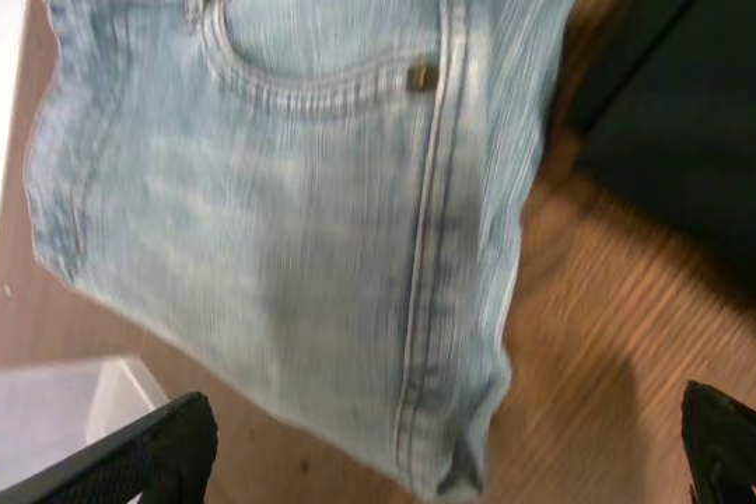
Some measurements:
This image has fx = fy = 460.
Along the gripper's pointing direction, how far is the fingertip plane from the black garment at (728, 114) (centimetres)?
1.4 centimeters

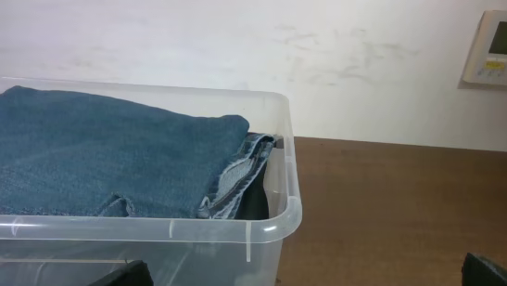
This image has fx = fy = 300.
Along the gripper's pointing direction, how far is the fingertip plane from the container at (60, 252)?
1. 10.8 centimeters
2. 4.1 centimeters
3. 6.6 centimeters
3

